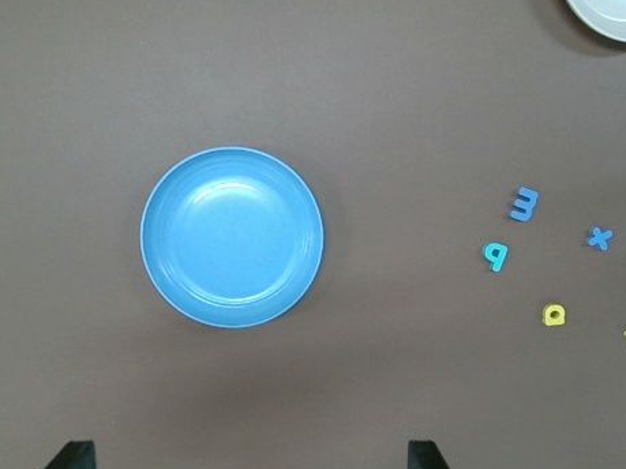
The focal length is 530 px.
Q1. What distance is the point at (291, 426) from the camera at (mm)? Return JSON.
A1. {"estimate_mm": 622}

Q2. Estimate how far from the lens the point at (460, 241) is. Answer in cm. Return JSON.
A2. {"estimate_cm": 62.2}

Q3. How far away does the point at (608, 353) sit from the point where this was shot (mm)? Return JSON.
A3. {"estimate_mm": 655}

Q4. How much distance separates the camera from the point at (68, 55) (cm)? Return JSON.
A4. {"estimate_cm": 55.6}

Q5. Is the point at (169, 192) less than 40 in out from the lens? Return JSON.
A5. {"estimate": true}

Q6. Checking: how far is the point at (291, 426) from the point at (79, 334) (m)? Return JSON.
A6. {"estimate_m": 0.268}

